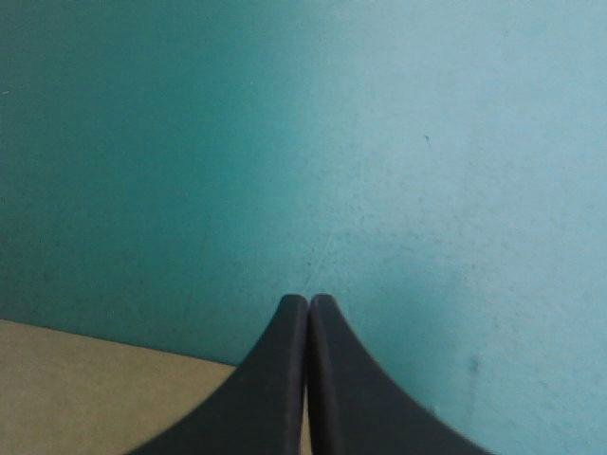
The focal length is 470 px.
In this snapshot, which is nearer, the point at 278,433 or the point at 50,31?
the point at 278,433

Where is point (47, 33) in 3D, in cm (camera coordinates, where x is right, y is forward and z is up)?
(-21.2, 39.6, 14.4)

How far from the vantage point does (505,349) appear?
29.0 centimetres

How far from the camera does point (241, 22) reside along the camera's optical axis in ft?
1.185

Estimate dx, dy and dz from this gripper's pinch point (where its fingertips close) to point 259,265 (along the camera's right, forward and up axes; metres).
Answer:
(-0.032, 0.209, -0.011)

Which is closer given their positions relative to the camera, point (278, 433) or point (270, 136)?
point (278, 433)

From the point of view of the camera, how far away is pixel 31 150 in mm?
383

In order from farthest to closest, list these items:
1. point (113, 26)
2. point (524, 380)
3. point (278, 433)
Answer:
point (113, 26) > point (524, 380) > point (278, 433)

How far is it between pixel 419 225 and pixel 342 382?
0.244 metres

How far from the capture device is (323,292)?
0.319m

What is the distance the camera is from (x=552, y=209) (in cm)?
29.8

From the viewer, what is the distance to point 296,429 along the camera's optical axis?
0.066 metres

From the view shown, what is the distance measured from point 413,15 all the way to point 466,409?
10.43 inches

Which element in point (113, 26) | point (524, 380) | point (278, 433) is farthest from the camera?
point (113, 26)

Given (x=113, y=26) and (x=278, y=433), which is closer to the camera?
(x=278, y=433)

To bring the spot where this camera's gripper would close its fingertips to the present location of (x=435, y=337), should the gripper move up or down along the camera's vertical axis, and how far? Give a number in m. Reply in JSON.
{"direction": "down", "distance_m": 0.052}

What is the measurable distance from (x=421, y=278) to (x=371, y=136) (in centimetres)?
10.3

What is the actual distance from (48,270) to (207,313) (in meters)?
0.134

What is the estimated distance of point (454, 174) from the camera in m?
0.313

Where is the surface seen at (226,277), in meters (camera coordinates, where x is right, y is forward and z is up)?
(-0.054, 0.335, -0.052)

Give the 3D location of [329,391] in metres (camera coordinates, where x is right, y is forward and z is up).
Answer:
(0.004, 0.077, -0.030)

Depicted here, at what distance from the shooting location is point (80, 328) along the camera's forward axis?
1.155 feet

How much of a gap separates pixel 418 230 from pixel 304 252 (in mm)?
78

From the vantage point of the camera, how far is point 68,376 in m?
0.343

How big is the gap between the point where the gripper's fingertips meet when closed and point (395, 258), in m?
0.199

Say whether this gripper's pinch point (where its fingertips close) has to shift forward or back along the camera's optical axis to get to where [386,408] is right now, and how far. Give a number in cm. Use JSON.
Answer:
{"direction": "back", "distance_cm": 5.0}

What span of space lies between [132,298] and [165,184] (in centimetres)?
8.7
